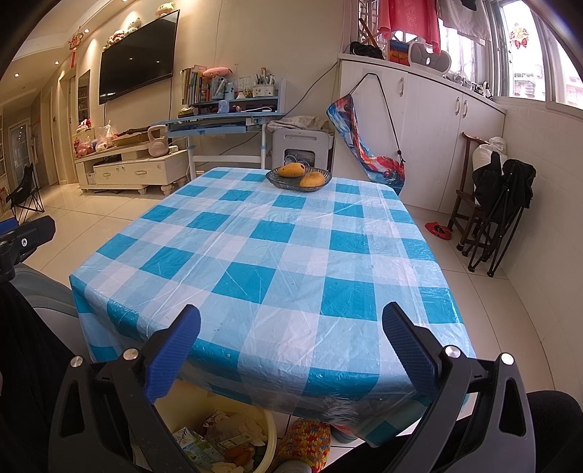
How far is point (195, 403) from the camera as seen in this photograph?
34.6 centimetres

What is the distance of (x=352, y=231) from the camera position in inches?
13.08

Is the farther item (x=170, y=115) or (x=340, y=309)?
(x=170, y=115)

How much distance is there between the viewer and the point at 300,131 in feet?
4.078

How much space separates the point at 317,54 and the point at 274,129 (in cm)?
65.9

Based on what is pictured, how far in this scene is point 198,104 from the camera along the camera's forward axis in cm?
129.1

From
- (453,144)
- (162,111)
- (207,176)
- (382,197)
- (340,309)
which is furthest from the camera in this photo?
(162,111)

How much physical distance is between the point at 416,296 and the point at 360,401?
127mm

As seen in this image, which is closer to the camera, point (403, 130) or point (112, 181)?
point (403, 130)

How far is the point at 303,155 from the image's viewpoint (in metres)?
1.324

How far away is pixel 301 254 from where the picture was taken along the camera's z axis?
0.917 feet

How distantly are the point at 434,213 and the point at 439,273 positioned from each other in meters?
1.370

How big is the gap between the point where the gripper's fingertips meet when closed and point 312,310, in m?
0.080

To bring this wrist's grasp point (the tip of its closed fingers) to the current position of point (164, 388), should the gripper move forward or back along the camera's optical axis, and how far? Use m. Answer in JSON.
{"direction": "back", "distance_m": 0.065}

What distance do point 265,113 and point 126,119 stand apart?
1.692 meters

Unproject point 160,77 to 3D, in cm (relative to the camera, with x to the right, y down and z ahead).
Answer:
(-112.0, -142.6, 125.6)

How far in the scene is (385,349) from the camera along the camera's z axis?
0.162 metres

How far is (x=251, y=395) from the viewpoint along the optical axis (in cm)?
18.5

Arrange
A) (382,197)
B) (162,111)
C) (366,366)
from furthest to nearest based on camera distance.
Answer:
(162,111), (382,197), (366,366)

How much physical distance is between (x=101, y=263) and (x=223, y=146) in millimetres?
1582

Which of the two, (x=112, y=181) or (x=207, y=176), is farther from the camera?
(x=112, y=181)

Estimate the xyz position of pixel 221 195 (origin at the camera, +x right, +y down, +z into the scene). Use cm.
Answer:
(-14.0, -9.8, 42.9)

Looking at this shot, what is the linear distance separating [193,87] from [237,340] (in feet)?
5.584

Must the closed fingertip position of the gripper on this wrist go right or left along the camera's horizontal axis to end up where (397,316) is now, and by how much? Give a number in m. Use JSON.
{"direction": "right", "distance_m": 0.050}

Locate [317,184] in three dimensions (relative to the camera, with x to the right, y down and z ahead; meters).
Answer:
(0.054, -0.125, 0.453)

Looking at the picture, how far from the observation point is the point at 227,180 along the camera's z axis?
50.7 cm

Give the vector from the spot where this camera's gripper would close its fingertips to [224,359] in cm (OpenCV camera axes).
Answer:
(-5.5, 5.6, 2.7)
